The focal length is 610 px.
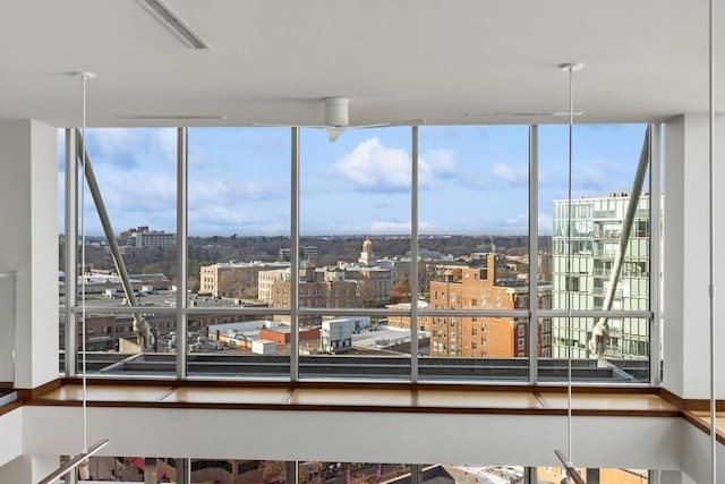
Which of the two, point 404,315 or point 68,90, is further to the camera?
point 404,315

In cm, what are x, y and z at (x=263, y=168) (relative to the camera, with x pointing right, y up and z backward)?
(-88, 66, -542)

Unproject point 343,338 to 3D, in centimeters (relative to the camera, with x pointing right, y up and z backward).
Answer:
(-17, -86, -541)

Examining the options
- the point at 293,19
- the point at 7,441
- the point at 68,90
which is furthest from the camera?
the point at 7,441

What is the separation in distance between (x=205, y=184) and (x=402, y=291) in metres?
2.01

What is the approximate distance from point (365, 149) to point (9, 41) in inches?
119

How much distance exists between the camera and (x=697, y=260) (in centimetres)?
454

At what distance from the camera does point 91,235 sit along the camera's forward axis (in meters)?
5.55

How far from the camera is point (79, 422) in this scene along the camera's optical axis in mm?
4781

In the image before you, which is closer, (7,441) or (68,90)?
(68,90)

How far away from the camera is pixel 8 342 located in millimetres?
4926

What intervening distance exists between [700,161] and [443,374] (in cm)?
267

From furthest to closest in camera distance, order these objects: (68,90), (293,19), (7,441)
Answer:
(7,441) > (68,90) > (293,19)

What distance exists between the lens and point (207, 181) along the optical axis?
5.45m

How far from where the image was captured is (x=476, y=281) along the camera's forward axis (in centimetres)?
535

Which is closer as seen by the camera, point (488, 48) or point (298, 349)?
point (488, 48)

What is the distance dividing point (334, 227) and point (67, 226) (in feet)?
7.89

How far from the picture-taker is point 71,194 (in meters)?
5.44

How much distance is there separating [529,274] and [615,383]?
1.18 m

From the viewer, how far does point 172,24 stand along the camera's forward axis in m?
2.60

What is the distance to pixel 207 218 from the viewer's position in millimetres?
5469

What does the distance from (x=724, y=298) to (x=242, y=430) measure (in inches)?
148

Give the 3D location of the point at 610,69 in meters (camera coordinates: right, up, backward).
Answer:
(1.36, 0.95, -3.33)
